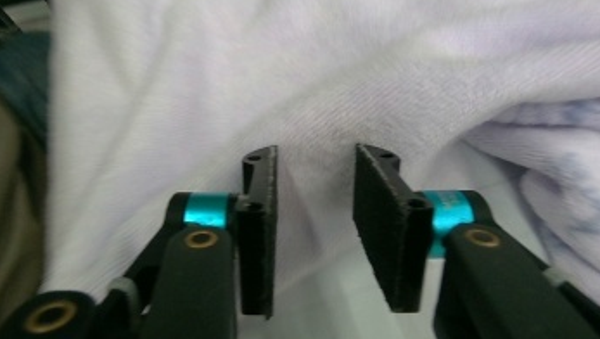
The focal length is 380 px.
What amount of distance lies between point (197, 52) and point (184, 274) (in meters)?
0.132

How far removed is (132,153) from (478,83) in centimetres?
13.0

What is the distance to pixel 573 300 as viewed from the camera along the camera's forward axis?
0.208 ft

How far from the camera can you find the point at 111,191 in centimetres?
13.3

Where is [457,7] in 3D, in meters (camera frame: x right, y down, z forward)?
(0.071, -0.073, 0.173)

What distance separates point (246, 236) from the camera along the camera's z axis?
0.075 metres

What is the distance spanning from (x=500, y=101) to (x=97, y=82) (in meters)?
0.167

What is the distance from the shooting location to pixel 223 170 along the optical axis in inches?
4.98

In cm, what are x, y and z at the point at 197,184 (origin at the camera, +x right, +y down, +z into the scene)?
(-3.4, 0.5, 12.4)

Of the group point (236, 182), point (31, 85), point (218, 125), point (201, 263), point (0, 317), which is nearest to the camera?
point (201, 263)

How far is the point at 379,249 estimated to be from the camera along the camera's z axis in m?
0.090

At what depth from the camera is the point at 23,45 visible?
0.308 m

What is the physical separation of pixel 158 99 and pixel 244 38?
0.049 meters

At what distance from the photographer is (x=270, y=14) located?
0.175 metres

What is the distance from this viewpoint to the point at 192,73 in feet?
0.537

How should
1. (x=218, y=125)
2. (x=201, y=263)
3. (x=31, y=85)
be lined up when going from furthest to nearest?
(x=31, y=85)
(x=218, y=125)
(x=201, y=263)

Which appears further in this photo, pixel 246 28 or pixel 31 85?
pixel 31 85

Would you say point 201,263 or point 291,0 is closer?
point 201,263

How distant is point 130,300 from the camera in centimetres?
6.1

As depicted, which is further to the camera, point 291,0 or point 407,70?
point 291,0

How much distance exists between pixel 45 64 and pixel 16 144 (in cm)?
9.7

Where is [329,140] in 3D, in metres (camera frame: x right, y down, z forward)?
(0.010, -0.010, 0.137)

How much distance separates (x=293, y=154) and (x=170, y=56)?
0.079 m
